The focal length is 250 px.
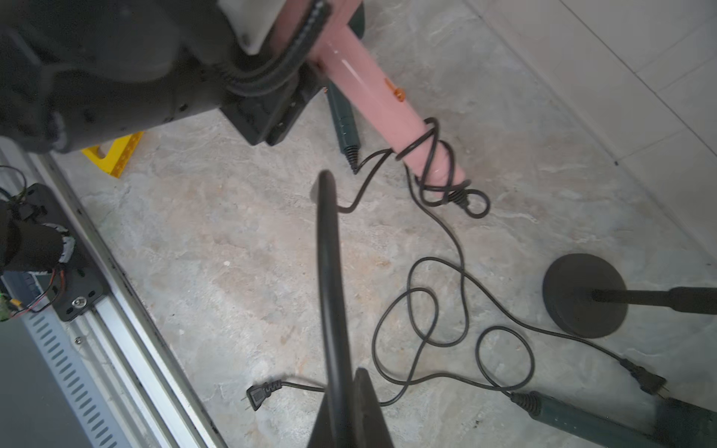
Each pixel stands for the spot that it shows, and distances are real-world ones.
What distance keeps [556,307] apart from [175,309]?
21.99 inches

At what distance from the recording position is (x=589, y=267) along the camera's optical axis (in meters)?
0.37

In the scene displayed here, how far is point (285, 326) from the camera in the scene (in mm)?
370

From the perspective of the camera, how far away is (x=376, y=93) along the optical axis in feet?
0.70

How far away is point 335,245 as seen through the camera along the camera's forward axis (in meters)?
0.07

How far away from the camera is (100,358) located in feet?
1.18

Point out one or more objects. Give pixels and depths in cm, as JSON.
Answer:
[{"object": "hair dryer", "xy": [368, 86], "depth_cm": 21.2}]

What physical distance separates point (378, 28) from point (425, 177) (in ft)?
1.18

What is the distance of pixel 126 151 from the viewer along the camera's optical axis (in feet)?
1.32

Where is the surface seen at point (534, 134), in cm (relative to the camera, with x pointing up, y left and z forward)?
(16.0, -31.1, 41.6)

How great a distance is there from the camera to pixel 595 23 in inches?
14.12

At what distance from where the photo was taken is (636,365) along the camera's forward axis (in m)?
0.36

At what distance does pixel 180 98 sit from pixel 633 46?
1.808 ft

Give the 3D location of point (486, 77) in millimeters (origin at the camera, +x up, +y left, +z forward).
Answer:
(258, -240, 433)

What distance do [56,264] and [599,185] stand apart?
0.83 m

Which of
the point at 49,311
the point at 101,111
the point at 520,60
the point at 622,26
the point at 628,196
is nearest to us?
the point at 101,111

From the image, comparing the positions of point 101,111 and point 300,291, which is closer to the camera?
point 101,111

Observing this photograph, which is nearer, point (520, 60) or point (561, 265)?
point (561, 265)
